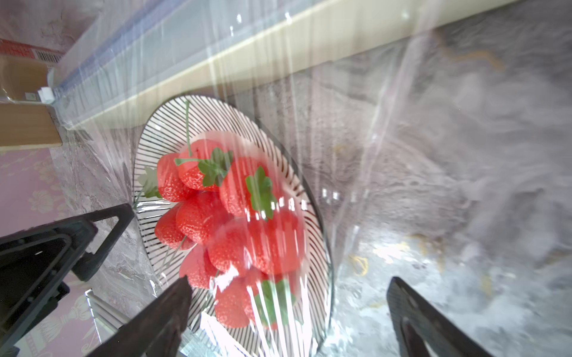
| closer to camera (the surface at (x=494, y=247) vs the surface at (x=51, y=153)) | the surface at (x=494, y=247) |
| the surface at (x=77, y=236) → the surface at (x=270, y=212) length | 6 in |
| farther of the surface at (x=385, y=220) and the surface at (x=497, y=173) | the surface at (x=385, y=220) |
